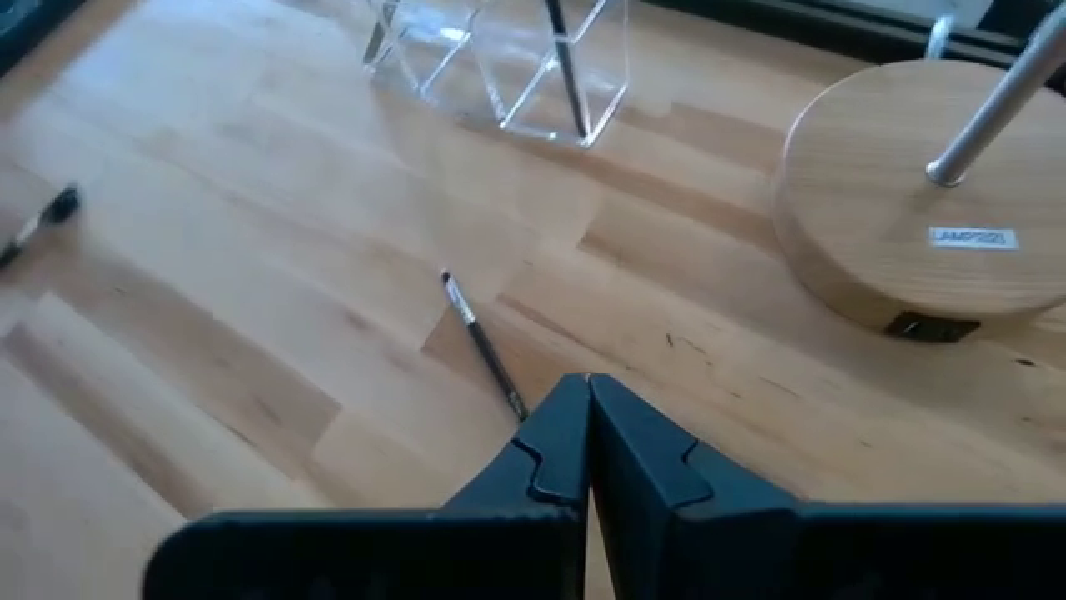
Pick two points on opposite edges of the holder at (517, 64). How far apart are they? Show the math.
Actual span: about 17.7 cm
Opposite edges: (373, 73), (627, 73)
Apparent span = 627 - 373 = 254 px
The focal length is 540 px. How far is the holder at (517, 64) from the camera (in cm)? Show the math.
Depth = focal length * actual span / apparent span = 540 * 17.7 / 254 = 37.6 cm
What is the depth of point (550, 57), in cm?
35.6
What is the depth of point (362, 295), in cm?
31.0
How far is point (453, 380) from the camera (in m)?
0.281
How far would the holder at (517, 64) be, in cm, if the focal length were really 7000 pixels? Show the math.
Depth = focal length * actual span / apparent span = 7000 * 17.7 / 254 = 487.8 cm
